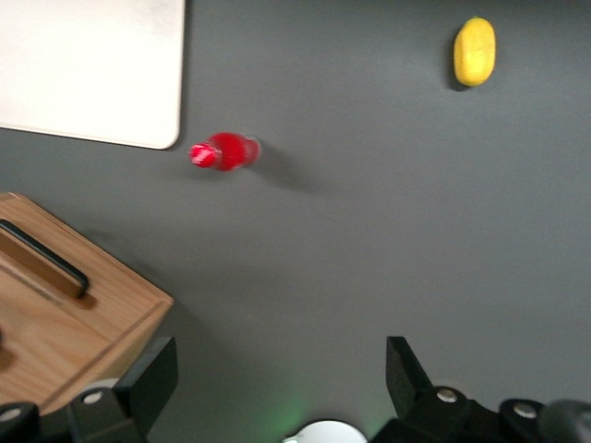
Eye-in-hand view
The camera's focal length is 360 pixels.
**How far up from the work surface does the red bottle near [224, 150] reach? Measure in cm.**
17.9 centimetres

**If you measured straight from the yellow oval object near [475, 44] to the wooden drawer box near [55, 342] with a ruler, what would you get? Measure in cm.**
65.4 centimetres

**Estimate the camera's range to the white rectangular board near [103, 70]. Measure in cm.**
55.7 centimetres

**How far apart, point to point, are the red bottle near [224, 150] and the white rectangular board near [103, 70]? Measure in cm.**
29.4 centimetres

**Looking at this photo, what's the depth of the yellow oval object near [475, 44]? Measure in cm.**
46.5 centimetres

